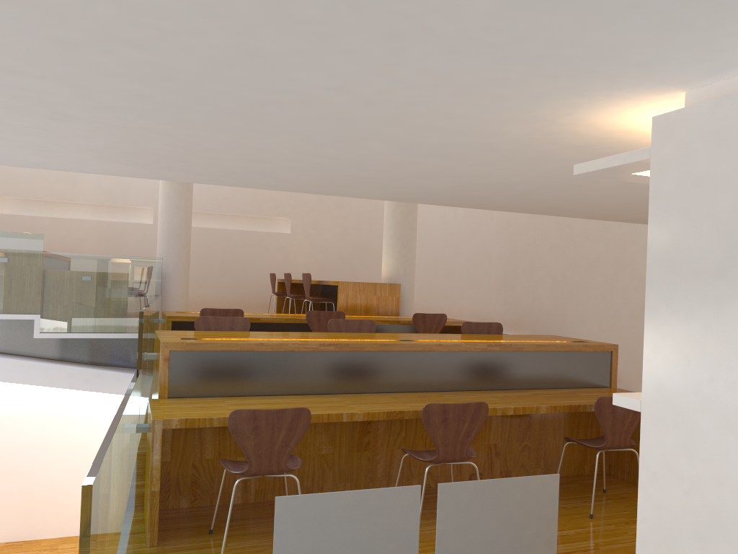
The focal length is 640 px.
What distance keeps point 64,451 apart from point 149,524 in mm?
7554

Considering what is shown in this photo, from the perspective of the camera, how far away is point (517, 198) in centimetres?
182

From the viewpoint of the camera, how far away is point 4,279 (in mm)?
5939

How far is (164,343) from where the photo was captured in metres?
3.54

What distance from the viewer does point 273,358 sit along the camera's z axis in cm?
377

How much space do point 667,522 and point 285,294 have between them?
899 centimetres

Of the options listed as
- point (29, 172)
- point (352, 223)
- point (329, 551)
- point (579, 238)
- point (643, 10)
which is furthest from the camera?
point (352, 223)

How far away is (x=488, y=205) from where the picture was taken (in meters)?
2.00

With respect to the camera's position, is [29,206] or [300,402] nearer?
[300,402]

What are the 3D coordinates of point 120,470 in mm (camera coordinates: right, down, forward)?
(-936, 730, 2410)

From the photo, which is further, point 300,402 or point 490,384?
point 490,384

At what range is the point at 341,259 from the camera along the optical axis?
1108 cm

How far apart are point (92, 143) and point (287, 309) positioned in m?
8.99

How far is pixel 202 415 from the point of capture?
3.16 m

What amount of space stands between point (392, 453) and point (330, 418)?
83 cm

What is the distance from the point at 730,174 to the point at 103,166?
1.36 meters

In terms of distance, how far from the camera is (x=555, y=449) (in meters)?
4.43

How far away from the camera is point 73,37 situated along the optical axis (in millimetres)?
708

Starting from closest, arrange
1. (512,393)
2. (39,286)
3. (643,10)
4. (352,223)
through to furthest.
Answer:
(643,10)
(512,393)
(39,286)
(352,223)

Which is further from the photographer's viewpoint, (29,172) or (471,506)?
(29,172)

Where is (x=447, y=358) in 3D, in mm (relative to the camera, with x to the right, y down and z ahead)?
(512, 535, 4181)

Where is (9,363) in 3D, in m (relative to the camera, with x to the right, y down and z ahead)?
(-3.34, 0.81, 5.93)

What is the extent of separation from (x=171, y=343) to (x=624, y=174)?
9.98 ft
